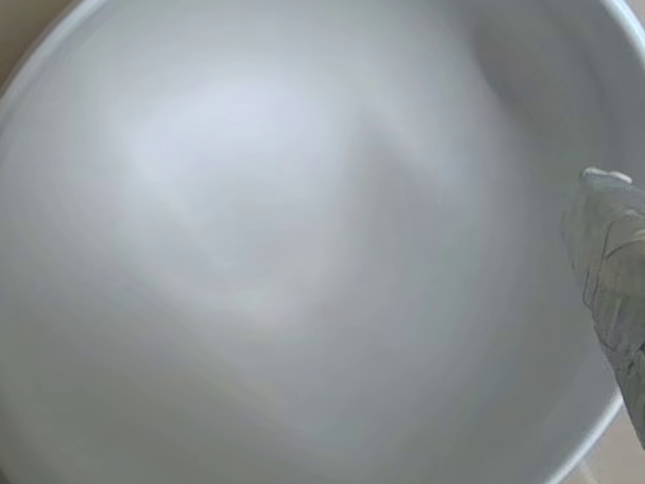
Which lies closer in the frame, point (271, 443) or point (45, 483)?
point (45, 483)

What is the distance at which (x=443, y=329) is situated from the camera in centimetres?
15.9

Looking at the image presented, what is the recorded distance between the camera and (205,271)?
150mm

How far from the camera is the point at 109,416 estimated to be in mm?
134

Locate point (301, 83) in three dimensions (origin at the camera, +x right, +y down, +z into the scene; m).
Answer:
(-0.004, -0.028, 0.148)

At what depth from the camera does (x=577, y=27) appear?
13.9cm

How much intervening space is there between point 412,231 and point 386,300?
14 millimetres

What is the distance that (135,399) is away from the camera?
0.452 feet

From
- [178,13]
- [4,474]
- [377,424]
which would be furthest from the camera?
[377,424]

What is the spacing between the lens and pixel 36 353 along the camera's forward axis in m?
0.12

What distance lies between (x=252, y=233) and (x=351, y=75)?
0.03 meters

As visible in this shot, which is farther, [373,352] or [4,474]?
[373,352]

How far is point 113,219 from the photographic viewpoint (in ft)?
0.45

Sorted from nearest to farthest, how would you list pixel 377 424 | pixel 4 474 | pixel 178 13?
pixel 4 474 < pixel 178 13 < pixel 377 424

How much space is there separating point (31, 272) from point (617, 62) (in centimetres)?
9.9

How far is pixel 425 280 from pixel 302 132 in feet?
0.12

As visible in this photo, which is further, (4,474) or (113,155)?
(113,155)

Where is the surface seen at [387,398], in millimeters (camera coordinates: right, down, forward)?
(12, 29, 156)

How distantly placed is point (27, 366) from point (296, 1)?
7.4cm

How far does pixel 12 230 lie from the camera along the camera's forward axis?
4.78 inches

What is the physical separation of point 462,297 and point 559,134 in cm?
3.4

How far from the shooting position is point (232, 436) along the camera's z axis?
0.479 feet

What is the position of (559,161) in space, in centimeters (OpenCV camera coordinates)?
(4.1, -1.4, 15.4)
